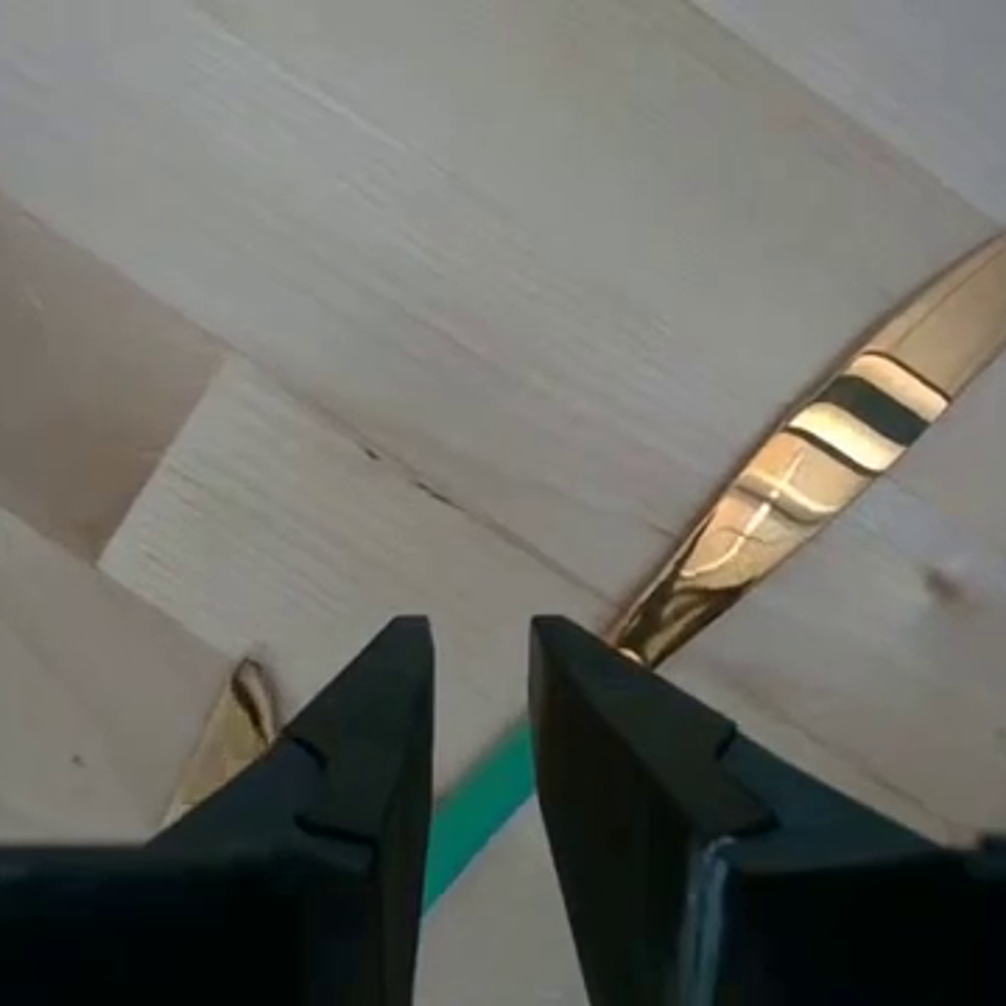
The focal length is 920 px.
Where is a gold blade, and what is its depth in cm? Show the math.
Pixel: (929, 347)
Opposite edges: (826, 383), (899, 456)
Apparent size = √((899 - 826)² + (456 - 383)²) = 103 px
True size ≈ 1.9 cm
Distance from the camera = focal length · true size / apparent size = 920 · 1.9 / 103 = 17.0 cm
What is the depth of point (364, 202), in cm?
16.2
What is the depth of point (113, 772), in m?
0.171
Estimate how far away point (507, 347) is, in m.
0.164
